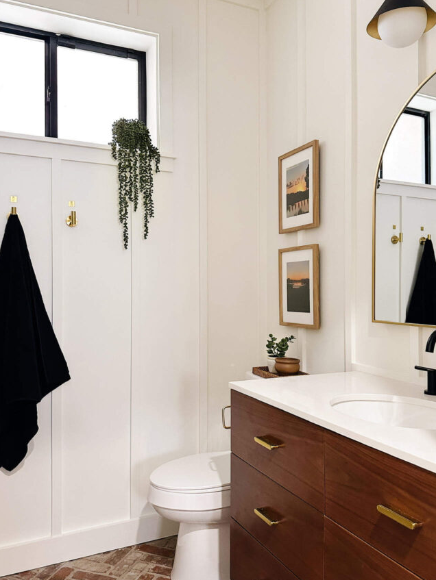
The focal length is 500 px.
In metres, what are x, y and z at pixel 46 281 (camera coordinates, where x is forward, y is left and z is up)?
(2.30, 0.77, 0.04)

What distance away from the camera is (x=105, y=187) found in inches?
94.9

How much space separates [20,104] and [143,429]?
5.49ft

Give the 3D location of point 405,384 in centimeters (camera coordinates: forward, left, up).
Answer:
(172, -64, -33)

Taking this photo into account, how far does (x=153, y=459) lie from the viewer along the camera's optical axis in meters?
2.51

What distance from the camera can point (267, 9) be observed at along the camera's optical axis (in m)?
2.72

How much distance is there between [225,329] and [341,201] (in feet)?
3.08

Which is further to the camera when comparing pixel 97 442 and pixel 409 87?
pixel 97 442

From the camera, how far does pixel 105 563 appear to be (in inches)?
90.0

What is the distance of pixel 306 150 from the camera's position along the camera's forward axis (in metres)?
2.30

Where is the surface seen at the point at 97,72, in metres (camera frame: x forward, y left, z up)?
(2.59, 0.61, 1.11)

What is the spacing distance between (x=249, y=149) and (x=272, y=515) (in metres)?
1.87

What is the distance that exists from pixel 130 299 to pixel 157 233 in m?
0.36

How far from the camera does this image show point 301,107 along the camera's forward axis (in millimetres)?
2380

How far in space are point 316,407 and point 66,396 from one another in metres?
1.35

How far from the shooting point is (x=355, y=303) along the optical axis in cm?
204

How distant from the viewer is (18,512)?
2250 millimetres

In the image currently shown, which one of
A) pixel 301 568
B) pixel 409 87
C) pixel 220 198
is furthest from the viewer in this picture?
pixel 220 198

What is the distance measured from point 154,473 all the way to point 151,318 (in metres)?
0.73

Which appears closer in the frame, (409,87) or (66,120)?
(409,87)

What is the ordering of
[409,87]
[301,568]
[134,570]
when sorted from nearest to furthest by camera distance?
[301,568]
[409,87]
[134,570]

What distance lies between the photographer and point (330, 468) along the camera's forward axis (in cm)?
128
